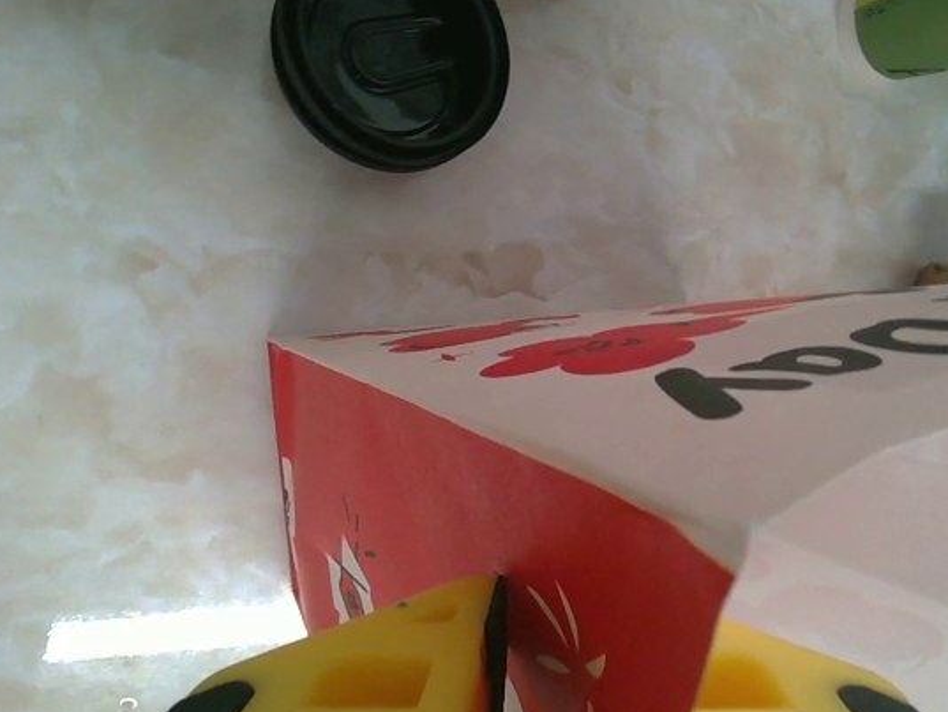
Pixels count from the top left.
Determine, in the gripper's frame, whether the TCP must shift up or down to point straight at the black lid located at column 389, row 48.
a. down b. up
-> b
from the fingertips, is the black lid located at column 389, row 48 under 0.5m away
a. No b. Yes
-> b
